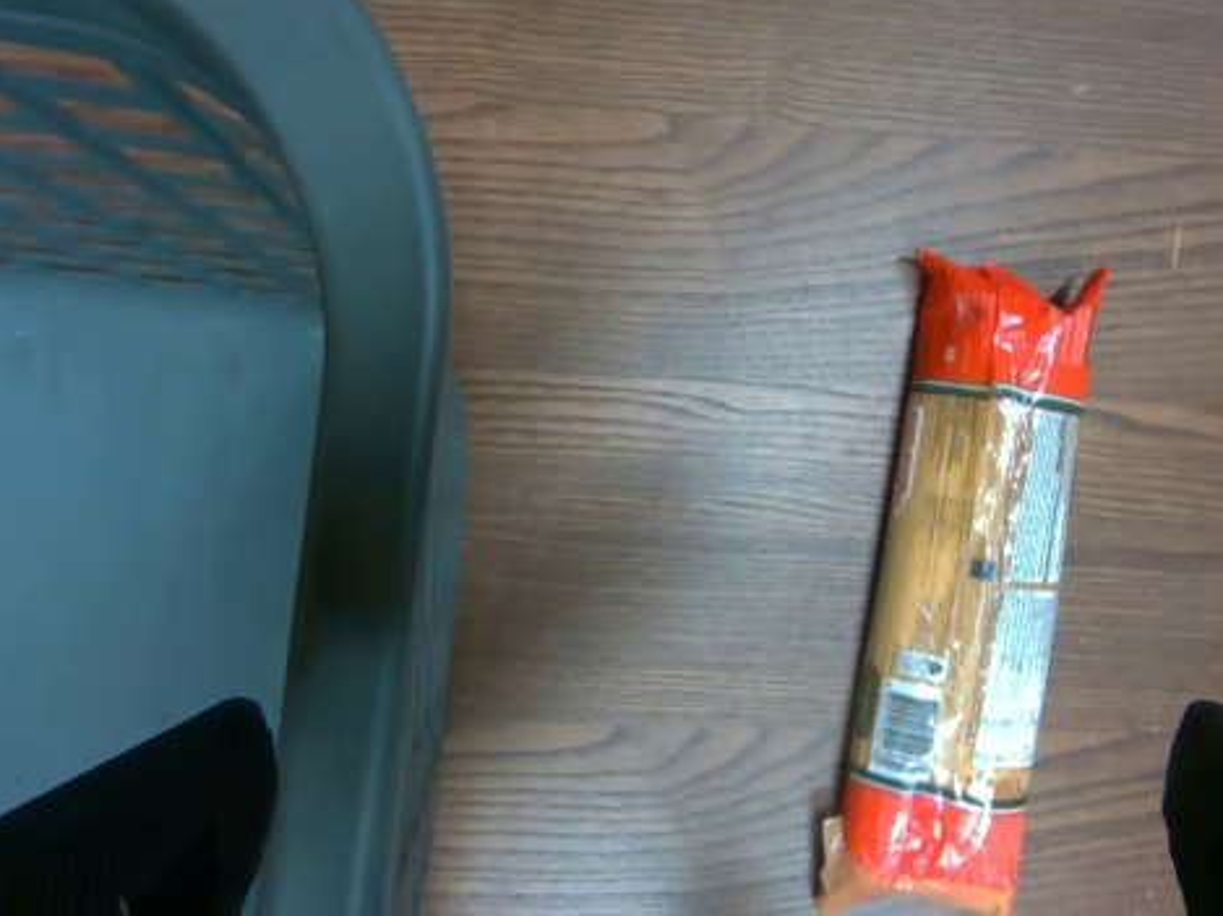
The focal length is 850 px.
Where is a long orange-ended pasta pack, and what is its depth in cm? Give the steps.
Location: (921, 836)
Opposite edges: (879, 579), (1057, 605)
Size in pixels = sqrt((1057 - 879)**2 + (605 - 579)**2) = 180 px
Real size ~ 7.8 cm
Depth = focal length * real size / size in pixels = 850 * 7.8 / 180 = 36.8 cm
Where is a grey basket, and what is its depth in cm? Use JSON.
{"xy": [168, 418], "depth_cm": 36.0}
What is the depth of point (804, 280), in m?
0.399
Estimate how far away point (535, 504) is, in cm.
39.1
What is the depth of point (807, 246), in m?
0.399
